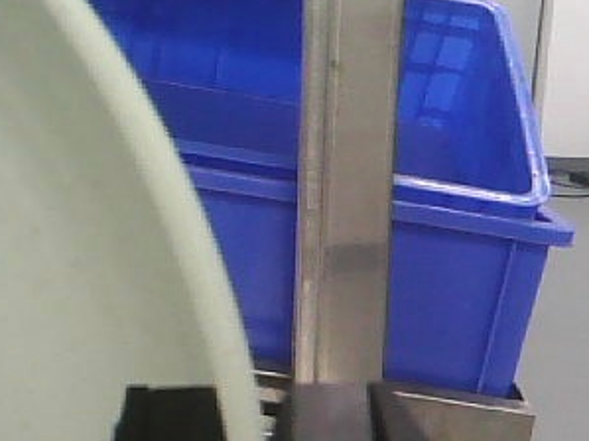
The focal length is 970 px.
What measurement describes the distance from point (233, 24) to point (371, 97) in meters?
0.359

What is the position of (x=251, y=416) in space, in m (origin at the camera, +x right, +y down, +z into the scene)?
(-0.004, 0.020, 0.099)

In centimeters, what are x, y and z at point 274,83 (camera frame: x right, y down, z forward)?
(-2.0, -14.2, 100.2)

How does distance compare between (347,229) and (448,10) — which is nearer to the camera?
(347,229)

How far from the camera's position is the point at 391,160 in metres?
0.669

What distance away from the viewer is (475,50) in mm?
980

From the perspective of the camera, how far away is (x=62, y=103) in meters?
0.121

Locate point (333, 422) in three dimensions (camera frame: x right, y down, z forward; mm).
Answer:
(4, 21, 101)

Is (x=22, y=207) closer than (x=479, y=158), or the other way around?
(x=22, y=207)

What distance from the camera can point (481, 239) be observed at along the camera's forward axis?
2.487 feet

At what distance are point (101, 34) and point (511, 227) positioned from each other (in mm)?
661

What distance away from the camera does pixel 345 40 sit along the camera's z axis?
2.099ft

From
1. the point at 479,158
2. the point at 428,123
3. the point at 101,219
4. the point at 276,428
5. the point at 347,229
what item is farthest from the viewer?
the point at 428,123

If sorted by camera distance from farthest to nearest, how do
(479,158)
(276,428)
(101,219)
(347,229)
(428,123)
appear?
(428,123) → (479,158) → (347,229) → (101,219) → (276,428)

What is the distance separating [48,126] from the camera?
0.125 m

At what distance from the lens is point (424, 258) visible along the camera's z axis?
76.2 centimetres

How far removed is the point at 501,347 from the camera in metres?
0.788

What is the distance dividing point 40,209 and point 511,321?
68.8 cm

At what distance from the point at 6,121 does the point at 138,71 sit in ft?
2.885

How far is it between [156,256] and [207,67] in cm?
89.4

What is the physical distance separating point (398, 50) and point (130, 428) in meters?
0.557

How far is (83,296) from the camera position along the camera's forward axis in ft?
0.424
